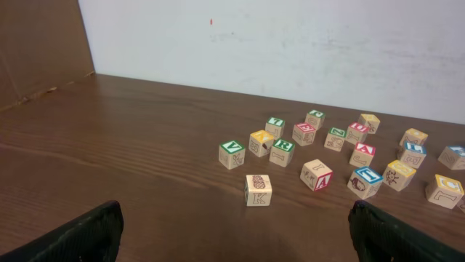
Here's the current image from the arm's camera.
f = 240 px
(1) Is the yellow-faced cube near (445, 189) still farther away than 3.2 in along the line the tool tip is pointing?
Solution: yes
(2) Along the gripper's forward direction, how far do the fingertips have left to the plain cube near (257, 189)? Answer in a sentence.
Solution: The along-axis distance from the fingertips to the plain cube near (257, 189) works out to 16 cm.
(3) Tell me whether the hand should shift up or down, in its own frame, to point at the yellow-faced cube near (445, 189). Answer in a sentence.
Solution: For pointing at the yellow-faced cube near (445, 189), the required vertical shift in the gripper frame is down.
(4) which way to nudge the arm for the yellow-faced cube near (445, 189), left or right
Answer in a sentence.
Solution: To center on the yellow-faced cube near (445, 189), the arm must translate right.
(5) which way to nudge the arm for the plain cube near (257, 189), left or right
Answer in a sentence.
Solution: Relative to my fingers, the plain cube near (257, 189) is on my right.
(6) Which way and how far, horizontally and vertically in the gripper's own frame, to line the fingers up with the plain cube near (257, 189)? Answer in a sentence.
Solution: In gripper coordinates, pointing the fingers straight at the plain cube near (257, 189) calls for a shift of 3 cm right and 12 cm down.
